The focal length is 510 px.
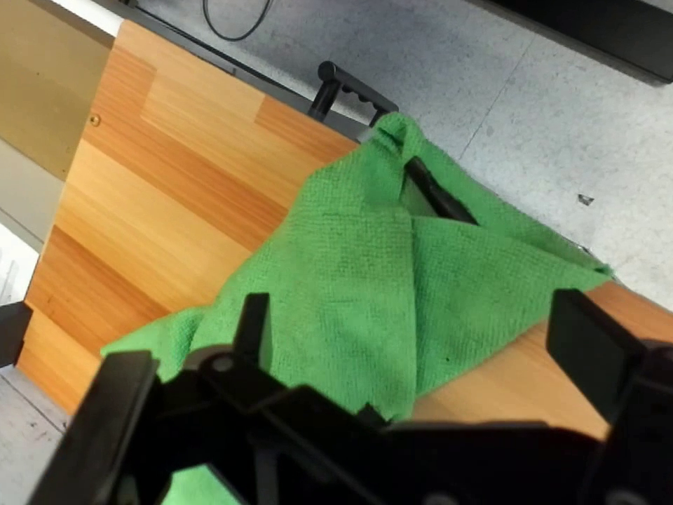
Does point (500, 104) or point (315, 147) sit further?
point (500, 104)

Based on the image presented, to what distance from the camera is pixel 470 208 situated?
23.0cm

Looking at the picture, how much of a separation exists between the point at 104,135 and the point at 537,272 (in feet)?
0.835

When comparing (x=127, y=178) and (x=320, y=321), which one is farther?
(x=127, y=178)

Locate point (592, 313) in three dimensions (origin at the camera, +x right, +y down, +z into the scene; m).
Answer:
(0.065, 0.016, 0.133)

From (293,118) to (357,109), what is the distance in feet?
1.919

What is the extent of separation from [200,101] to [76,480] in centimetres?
23.9

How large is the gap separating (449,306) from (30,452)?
26.0 centimetres

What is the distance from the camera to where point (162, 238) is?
297 millimetres

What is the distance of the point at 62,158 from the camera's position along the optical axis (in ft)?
1.502

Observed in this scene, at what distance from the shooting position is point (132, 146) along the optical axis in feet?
0.986

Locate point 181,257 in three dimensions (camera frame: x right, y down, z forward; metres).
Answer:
(-0.089, 0.003, 0.293)

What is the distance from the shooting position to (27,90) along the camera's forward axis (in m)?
0.456

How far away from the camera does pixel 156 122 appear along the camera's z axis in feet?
0.960

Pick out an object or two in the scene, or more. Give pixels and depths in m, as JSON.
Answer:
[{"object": "rumpled green towel", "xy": [345, 281], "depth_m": 0.233}, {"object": "wooden bench", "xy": [179, 189], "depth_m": 0.290}]

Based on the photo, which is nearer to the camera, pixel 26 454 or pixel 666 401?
pixel 666 401

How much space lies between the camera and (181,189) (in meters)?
0.290

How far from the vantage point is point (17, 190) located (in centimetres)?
40.6
